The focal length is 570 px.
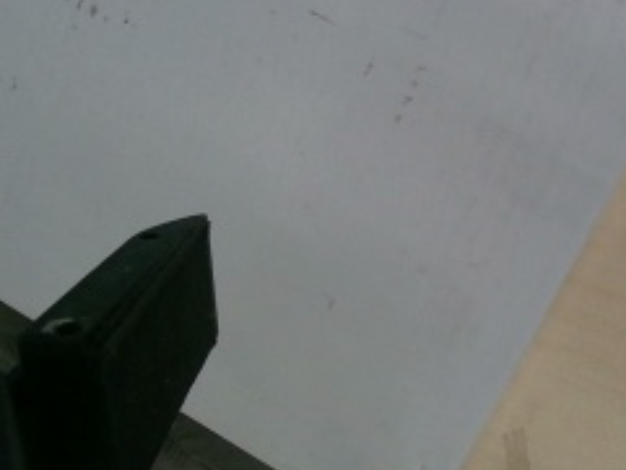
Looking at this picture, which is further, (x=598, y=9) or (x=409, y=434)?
(x=409, y=434)

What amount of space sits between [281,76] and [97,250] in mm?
152

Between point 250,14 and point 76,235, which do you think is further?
point 76,235

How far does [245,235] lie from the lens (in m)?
0.33

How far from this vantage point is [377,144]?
30.5 cm

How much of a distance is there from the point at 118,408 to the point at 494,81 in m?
0.27

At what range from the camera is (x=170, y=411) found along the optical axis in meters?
0.09

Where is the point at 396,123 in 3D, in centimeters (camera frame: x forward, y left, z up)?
(30.2, -4.6, 6.1)

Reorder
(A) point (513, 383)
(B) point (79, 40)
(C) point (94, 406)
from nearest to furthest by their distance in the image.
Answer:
(C) point (94, 406)
(A) point (513, 383)
(B) point (79, 40)

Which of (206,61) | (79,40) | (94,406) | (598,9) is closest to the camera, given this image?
(94,406)

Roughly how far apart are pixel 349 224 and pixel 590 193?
0.13 metres

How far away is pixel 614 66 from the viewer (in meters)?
0.27

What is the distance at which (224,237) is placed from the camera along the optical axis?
1.089ft

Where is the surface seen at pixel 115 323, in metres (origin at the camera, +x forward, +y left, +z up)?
(0.072, 0.024, -0.011)

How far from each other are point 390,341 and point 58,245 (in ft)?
0.69

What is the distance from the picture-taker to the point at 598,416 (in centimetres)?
29.8

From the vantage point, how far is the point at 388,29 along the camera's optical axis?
301 mm

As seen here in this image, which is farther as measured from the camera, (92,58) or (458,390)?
(92,58)

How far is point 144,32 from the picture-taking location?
34.0cm

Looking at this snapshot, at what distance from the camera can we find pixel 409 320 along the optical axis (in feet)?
1.00

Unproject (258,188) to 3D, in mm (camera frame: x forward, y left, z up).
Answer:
(325, 30, 27)

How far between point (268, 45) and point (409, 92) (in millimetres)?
84
